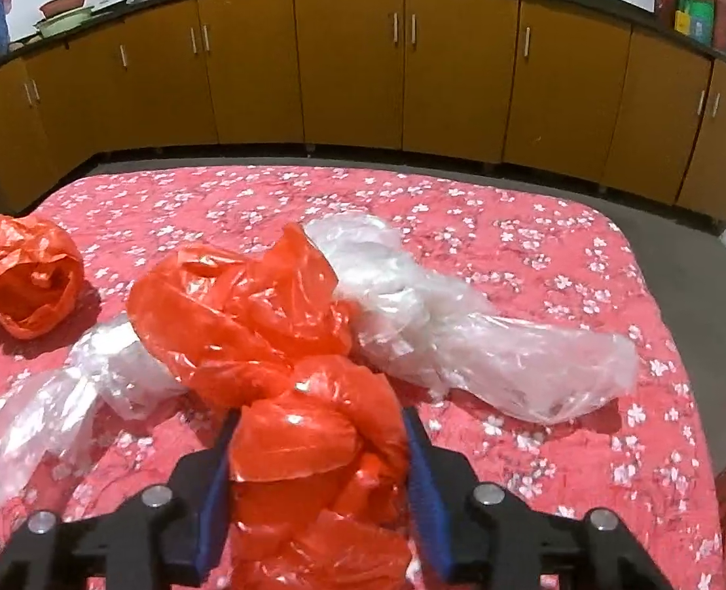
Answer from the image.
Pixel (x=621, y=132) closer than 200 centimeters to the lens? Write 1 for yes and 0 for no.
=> 1
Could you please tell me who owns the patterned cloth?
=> I'm afraid the photo can't show who owns the cloth.
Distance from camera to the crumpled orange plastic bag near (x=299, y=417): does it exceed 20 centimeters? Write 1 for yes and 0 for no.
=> 0
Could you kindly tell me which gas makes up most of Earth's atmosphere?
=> Nitrogen
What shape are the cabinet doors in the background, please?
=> Roughly rectangular
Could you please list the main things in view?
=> Plastic bags, floral cloth, cabinets, gripper jaws
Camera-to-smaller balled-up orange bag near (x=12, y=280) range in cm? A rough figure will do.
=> 15
